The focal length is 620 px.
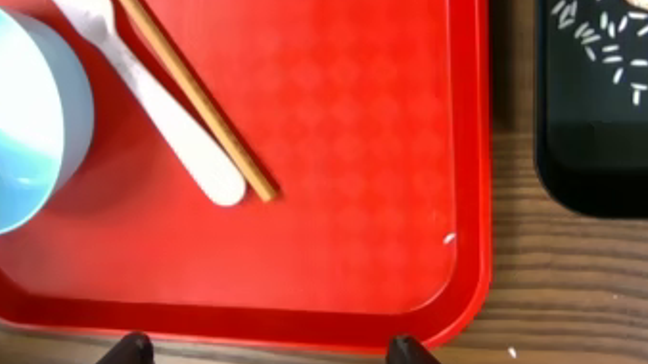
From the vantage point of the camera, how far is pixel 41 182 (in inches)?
13.04

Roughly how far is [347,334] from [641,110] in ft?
0.542

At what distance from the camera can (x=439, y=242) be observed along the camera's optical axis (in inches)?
11.84

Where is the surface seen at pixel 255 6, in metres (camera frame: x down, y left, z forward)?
(-0.083, 0.032, 0.287)

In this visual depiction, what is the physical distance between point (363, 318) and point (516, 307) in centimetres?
7.2

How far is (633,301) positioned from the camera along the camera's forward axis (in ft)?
0.966

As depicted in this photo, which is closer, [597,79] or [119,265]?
[597,79]

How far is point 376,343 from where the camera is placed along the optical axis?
30.6 cm

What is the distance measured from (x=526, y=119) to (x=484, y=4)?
5.6 cm

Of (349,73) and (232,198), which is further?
(232,198)

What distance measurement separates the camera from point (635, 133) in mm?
271

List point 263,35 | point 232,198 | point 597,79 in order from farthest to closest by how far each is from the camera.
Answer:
point 232,198
point 263,35
point 597,79

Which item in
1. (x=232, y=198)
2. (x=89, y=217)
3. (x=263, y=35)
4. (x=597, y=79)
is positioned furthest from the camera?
(x=89, y=217)

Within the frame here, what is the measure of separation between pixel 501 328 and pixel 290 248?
4.23 inches

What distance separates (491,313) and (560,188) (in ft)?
0.252

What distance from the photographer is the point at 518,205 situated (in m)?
0.292

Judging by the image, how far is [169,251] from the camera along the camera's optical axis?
0.333 meters

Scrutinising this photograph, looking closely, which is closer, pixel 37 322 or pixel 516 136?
pixel 516 136

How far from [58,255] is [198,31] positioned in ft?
0.516

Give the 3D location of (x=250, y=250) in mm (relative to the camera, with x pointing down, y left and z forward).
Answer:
(35, 39, 322)

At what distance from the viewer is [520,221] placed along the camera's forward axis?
0.964 feet

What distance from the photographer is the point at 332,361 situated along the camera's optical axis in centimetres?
33.3

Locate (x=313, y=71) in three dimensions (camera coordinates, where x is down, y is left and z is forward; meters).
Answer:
(-0.052, 0.005, 0.290)
